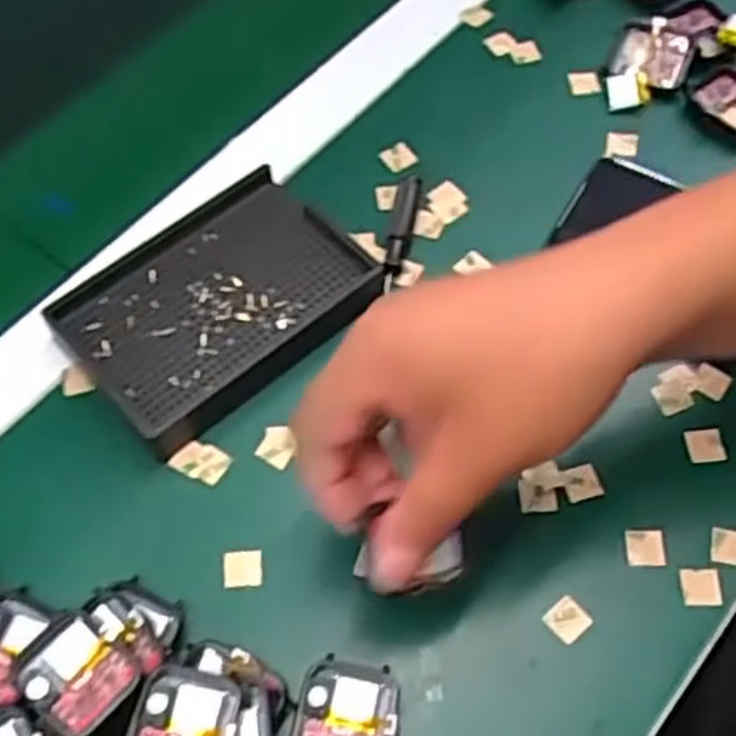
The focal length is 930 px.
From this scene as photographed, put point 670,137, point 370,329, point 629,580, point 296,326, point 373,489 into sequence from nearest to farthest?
point 370,329
point 373,489
point 629,580
point 296,326
point 670,137

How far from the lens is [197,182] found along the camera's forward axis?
1.694 ft

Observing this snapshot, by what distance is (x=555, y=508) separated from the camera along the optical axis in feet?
1.318

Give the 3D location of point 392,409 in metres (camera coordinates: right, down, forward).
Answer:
(0.008, 0.014, 0.313)

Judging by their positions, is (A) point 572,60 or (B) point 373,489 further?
(A) point 572,60

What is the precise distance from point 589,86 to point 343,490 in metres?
0.314

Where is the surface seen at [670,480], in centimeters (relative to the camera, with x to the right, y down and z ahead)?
(13.4, 5.0, 41.1)

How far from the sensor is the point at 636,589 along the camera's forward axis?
1.268 ft

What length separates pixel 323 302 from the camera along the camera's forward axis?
1.435 ft

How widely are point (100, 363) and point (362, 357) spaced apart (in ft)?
0.540

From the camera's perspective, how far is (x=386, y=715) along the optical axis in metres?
0.347

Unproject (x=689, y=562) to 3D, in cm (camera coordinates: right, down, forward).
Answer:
(13.7, 8.3, 39.2)

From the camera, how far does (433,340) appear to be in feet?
0.994

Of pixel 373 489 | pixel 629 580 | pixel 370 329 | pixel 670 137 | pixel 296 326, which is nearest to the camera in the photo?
pixel 370 329

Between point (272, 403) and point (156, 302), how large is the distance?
76 mm

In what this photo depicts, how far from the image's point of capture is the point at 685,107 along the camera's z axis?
52.0cm

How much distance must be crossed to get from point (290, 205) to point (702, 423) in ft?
0.728

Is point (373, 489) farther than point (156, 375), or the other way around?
point (156, 375)

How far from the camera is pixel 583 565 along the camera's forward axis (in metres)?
0.393

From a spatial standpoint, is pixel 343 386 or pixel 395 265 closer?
pixel 343 386

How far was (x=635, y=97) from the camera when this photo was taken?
1.715ft

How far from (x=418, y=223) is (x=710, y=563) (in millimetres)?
216

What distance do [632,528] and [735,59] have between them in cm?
29.1
